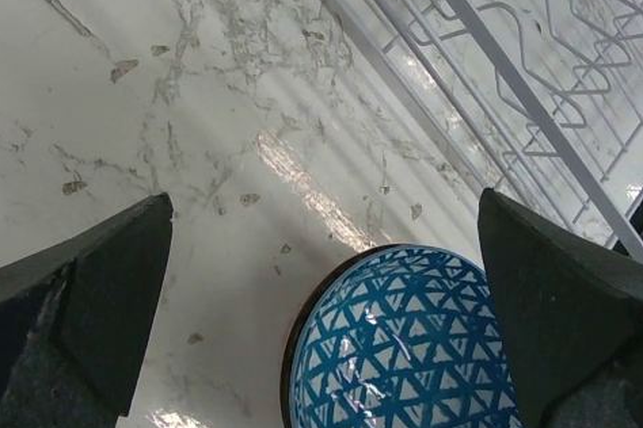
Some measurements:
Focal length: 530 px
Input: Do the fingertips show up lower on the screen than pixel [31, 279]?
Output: No.
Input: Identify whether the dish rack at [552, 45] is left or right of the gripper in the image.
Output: Right.
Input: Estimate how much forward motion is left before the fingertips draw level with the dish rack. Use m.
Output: Roughly 0.22 m.
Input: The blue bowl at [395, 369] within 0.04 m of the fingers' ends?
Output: No.
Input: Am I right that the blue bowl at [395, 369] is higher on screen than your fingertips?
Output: No.
